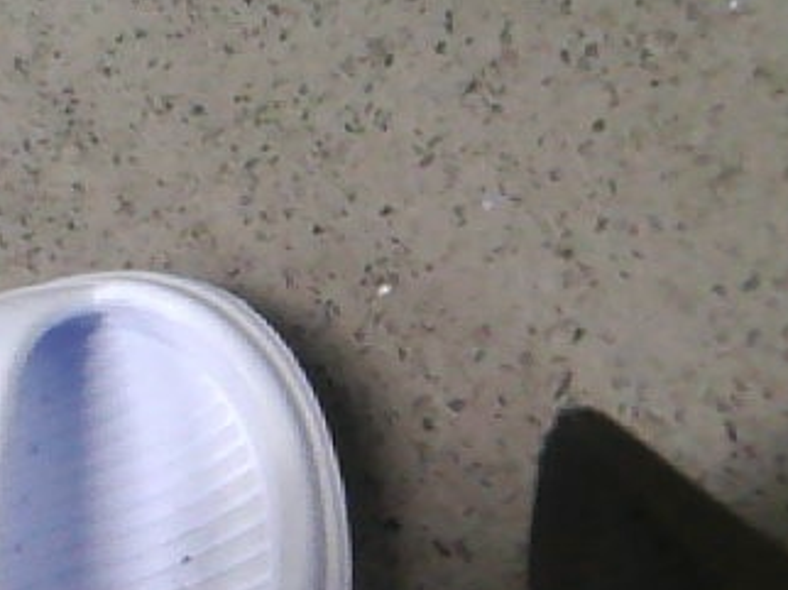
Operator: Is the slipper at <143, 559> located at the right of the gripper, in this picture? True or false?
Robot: false
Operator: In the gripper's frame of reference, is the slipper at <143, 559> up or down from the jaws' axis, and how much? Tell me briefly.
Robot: Move 5.3 cm down.
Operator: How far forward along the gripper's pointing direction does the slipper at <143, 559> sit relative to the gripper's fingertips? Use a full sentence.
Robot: Projected onto the approach axis, the distance from the fingertips to the slipper at <143, 559> comes to 6.1 cm.
